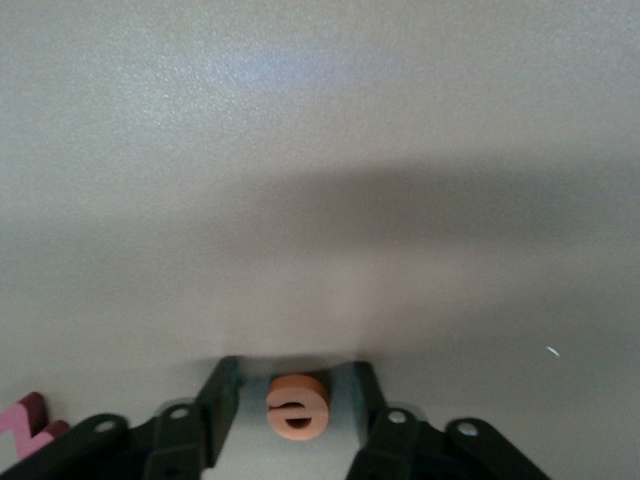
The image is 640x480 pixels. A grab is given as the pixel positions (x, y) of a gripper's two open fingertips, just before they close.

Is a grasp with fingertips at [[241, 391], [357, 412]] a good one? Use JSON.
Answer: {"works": true}

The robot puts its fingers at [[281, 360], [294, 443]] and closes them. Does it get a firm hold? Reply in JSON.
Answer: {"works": true}

